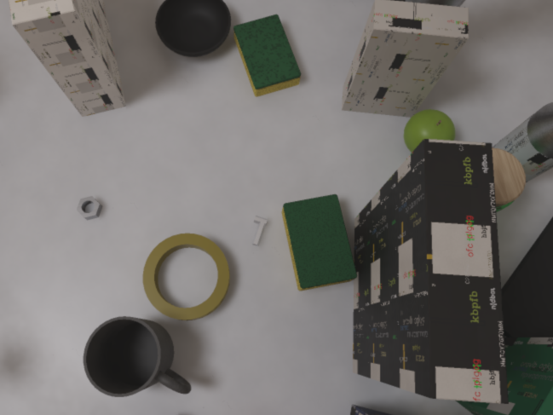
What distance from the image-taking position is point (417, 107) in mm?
649

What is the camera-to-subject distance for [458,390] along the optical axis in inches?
13.27

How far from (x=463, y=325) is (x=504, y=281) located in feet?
1.039

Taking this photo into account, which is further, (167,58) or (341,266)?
(167,58)

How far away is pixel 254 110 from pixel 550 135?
35.1 cm

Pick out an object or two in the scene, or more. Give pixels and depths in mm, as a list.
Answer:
- mug [130,358]: 574 mm
- sponge [318,242]: 589 mm
- bowl [192,22]: 695 mm
- nut [84,204]: 615 mm

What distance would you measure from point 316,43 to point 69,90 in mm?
341

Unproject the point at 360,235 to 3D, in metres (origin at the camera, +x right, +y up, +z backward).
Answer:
(0.100, -0.033, -0.591)

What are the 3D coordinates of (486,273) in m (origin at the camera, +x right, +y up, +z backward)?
(0.149, -0.047, -0.358)

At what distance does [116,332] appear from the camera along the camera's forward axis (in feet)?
1.875

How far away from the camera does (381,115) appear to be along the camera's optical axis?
676 mm

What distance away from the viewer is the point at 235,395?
574 mm

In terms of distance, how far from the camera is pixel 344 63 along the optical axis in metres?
0.694

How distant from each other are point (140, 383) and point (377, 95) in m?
0.453

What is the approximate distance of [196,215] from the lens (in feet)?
2.057

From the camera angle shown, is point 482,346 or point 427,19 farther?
point 427,19

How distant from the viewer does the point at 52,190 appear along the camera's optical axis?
626 mm
